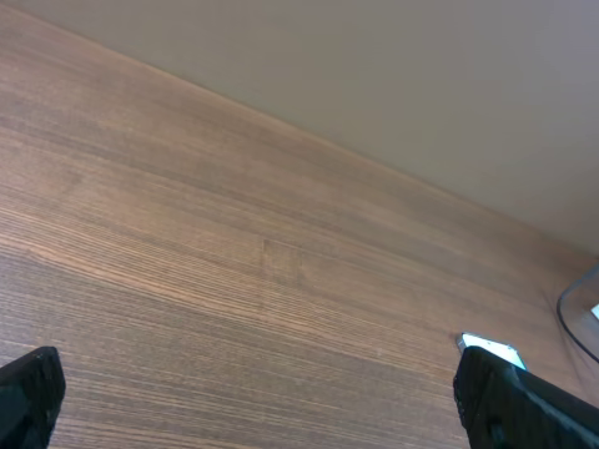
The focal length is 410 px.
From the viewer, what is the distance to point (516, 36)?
0.553 m

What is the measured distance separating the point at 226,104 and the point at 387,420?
1.422ft

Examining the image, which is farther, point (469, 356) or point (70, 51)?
point (70, 51)

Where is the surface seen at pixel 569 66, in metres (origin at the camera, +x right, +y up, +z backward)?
(0.368, 0.216, -0.585)

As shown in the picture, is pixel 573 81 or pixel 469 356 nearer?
pixel 469 356

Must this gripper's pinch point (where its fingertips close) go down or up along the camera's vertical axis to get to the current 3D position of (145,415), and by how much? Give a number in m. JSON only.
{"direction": "down", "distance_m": 0.068}

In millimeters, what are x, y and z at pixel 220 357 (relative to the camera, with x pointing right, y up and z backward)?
(-52, -86, -257)

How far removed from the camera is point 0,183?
271 millimetres

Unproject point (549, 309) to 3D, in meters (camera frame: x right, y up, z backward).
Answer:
(0.315, -0.109, -0.539)

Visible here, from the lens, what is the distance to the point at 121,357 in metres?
0.225

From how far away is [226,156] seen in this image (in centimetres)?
44.6

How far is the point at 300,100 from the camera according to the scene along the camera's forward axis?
584 millimetres

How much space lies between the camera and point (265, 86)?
0.567m

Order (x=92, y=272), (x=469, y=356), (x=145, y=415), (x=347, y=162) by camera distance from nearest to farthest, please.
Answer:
(x=469, y=356) < (x=145, y=415) < (x=92, y=272) < (x=347, y=162)

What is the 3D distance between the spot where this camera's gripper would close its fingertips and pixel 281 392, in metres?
0.182

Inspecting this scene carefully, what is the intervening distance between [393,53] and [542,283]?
0.381 m

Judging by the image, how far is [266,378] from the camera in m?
0.262

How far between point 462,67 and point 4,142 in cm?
55.2

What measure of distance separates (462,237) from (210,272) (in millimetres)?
402

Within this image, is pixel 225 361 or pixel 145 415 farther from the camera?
pixel 225 361

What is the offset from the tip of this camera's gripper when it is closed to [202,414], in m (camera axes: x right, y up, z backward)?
(-0.045, -0.074, -0.129)

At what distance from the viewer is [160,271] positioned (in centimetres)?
28.4

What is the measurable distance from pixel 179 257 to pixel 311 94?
1.195 ft

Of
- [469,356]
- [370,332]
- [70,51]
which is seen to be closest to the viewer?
[469,356]

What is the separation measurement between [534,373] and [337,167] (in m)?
0.323

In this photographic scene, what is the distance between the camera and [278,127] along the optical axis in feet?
1.868

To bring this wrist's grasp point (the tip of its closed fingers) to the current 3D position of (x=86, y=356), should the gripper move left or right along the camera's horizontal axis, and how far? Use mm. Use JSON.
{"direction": "left", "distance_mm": 109}
